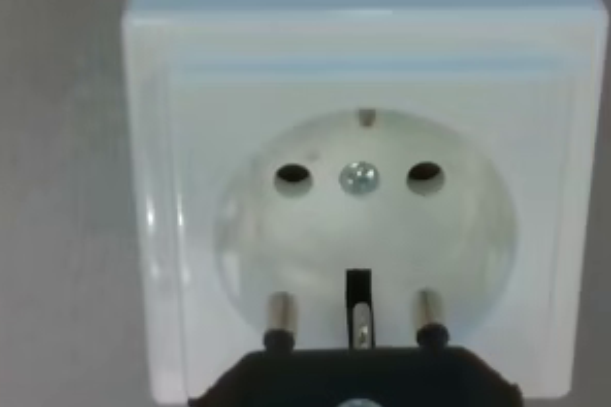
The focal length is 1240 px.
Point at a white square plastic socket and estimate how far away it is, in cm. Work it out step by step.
Pixel: (364, 75)
Opposite edges: (132, 152), (592, 146)
Apparent size = sqrt((592 - 132)^2 + (152 - 146)^2) = 460 px
Real size: about 5.9 cm
Distance = focal length * real size / apparent size = 1240 * 5.9 / 460 = 15.9 cm
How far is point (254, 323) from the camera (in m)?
0.17
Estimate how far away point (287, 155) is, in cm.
17.7
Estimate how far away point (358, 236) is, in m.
0.18
